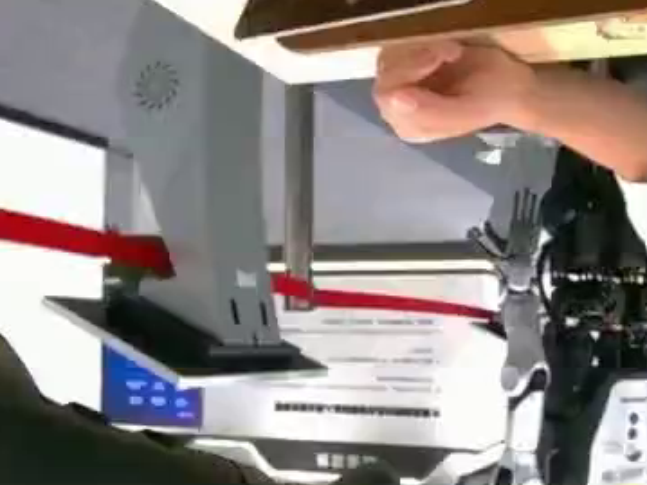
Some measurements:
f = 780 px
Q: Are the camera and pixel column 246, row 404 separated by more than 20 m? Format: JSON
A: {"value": false}
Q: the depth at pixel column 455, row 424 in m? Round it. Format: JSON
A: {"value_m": 7.2}
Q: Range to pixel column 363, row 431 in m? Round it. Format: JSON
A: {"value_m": 7.6}
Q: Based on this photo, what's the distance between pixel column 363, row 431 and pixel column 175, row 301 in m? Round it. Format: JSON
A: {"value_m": 6.4}
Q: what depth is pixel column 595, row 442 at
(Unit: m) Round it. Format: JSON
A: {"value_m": 1.9}
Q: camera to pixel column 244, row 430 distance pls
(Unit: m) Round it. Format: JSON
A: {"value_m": 8.1}
